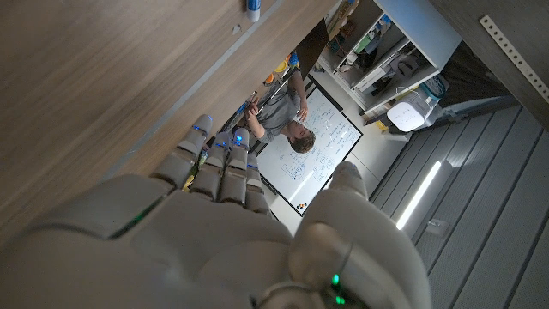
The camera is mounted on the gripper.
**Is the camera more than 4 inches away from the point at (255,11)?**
Yes.

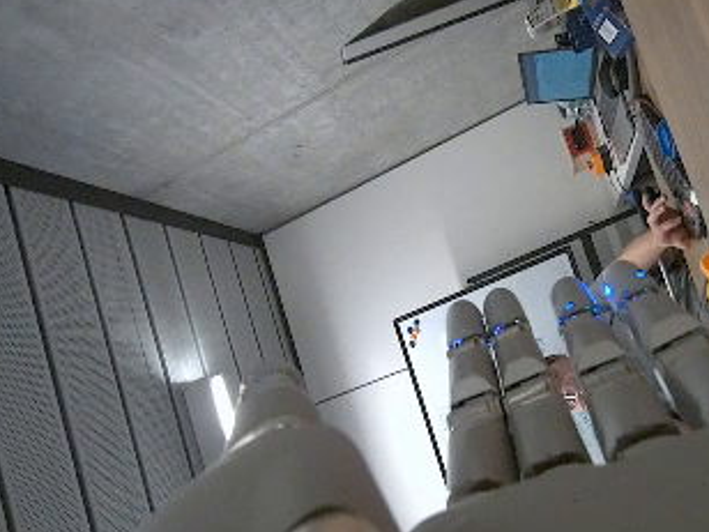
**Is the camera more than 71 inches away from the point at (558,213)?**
Yes.

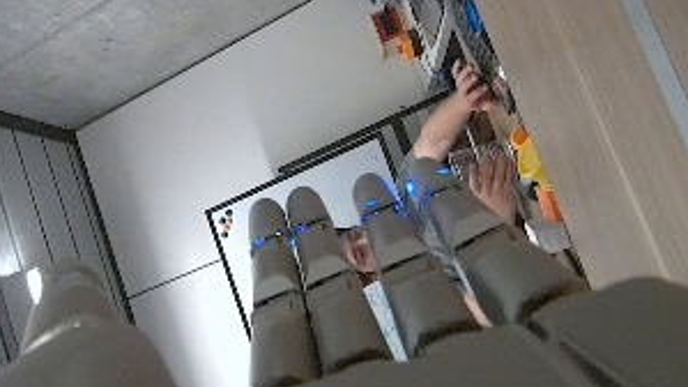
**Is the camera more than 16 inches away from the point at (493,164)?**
Yes.

